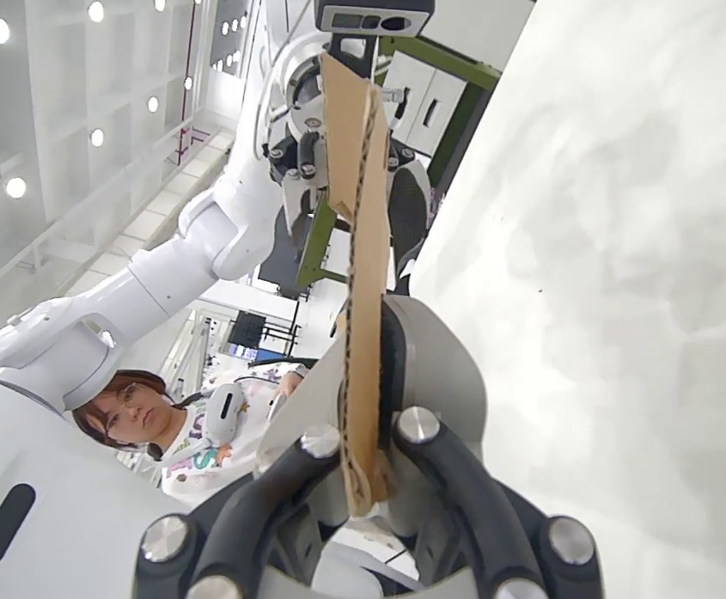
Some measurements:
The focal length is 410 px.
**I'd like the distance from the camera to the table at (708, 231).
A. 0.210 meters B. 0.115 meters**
A.

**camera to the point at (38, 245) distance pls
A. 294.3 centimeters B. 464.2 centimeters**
B.

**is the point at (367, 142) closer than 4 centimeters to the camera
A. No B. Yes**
A.

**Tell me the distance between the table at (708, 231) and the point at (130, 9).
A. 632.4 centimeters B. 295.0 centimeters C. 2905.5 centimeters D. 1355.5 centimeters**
A.

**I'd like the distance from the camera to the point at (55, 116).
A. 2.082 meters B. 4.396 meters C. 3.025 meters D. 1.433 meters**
B.

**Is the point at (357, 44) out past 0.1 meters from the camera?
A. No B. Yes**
B.

